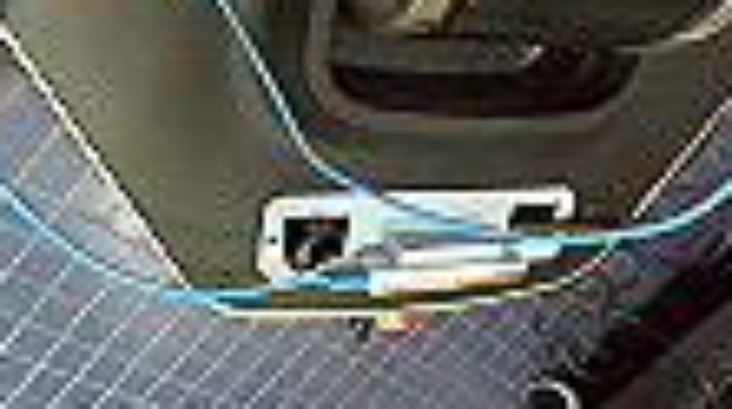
How far would I have to move to get from the point at (478, 385) to the point at (115, 56) in a straight line in metres?
0.966
Please give distance of the point at (623, 36) from the point at (280, 29). Report lengths in metres.
0.164
What's the distance from my viewpoint to the point at (280, 29) in metres?
0.293
